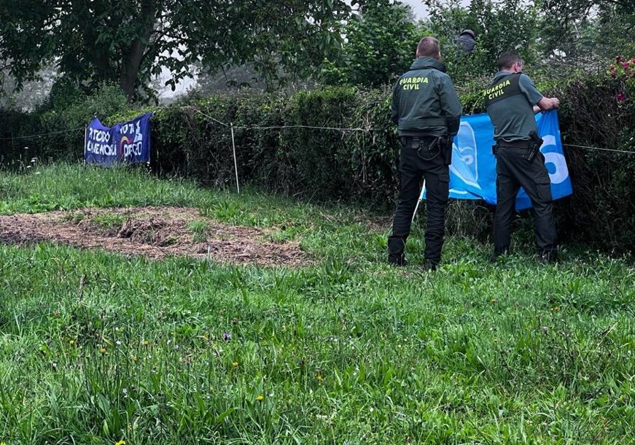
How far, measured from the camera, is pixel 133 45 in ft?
78.2

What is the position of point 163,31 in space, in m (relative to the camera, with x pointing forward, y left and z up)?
(24.42, 4.58, 5.70)

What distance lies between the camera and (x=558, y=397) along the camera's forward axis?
3.96 m

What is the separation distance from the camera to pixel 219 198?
1259 centimetres

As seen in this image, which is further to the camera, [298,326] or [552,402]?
[298,326]

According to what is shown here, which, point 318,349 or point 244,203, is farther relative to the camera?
point 244,203

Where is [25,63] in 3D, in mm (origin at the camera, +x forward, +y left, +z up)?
(24710, 8870, 4836)

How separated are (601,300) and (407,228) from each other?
97.0 inches

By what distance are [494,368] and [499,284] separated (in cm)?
223

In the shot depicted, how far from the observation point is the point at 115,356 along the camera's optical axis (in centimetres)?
396

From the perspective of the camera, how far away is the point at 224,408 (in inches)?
138

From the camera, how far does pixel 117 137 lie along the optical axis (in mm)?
16639

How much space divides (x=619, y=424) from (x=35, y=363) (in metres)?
2.83

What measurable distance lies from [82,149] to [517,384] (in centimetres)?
1582

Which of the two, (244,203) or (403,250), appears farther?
(244,203)

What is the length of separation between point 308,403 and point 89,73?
2223cm

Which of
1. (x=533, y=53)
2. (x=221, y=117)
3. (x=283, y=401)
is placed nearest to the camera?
(x=283, y=401)

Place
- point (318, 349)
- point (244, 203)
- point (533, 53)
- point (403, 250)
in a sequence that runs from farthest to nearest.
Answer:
1. point (533, 53)
2. point (244, 203)
3. point (403, 250)
4. point (318, 349)

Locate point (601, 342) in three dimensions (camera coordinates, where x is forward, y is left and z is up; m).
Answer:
(4.61, -1.56, -0.66)

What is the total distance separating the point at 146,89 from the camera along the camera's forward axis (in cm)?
2588

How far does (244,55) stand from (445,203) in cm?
1682

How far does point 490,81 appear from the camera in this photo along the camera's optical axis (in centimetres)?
978

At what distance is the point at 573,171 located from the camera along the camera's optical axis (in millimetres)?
8332
